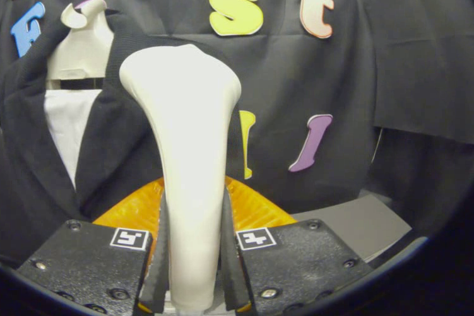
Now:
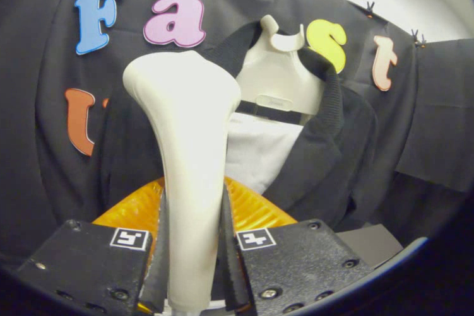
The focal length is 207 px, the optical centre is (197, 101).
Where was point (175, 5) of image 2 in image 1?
hidden
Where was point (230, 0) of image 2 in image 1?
out of view
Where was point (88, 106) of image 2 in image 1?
hidden
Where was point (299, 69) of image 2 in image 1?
[103, 38]
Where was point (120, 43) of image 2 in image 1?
hidden
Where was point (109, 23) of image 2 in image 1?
[37, 41]
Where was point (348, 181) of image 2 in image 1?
hidden
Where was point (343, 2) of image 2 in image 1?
out of view
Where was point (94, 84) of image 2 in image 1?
hidden
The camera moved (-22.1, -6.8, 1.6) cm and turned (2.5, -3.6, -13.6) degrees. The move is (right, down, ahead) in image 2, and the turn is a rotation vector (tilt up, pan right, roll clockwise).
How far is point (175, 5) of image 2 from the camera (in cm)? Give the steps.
Match in image 1: hidden, so can't triangulate
Depth by eye: about 68.7 cm
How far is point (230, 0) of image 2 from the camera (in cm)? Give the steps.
Match in image 1: out of view, so can't triangulate
Depth by eye: about 66.4 cm
